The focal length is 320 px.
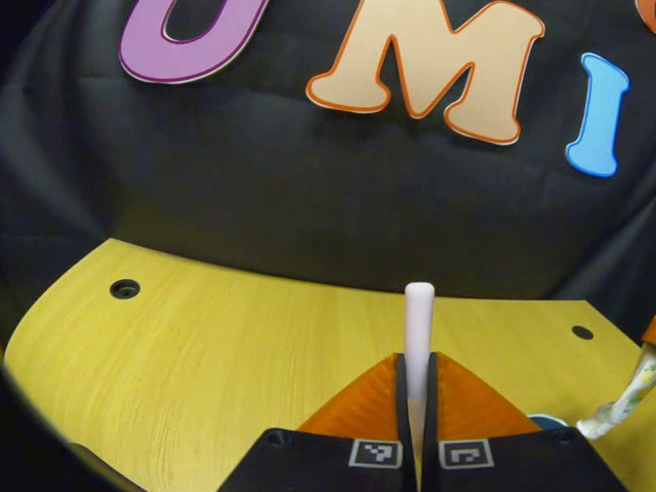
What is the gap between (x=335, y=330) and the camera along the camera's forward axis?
487 millimetres

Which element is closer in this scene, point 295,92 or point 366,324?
point 295,92

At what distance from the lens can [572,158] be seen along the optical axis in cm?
44.6

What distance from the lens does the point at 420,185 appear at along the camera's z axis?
1.555 ft

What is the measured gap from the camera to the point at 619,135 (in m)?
0.416

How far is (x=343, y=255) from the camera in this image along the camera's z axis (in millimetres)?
543

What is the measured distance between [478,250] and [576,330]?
33.5 cm

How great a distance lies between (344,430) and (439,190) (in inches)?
18.47

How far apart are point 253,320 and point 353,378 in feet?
0.589

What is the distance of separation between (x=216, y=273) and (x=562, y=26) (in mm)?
838

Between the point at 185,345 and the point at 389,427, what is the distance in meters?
0.386

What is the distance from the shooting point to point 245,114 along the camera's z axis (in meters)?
0.408

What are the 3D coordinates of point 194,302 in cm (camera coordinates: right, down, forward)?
(-22.1, 10.3, 46.7)

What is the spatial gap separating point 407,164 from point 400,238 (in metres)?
0.148

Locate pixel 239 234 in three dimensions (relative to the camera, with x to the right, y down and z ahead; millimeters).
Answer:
(-150, -19, 509)

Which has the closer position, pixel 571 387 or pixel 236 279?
pixel 571 387

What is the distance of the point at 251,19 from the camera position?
1.070 ft

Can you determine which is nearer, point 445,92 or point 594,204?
point 445,92

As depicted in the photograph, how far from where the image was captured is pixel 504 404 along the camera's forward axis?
0.080m

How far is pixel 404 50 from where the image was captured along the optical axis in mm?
361

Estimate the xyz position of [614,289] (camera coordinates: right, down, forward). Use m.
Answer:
(0.820, 0.172, 0.619)
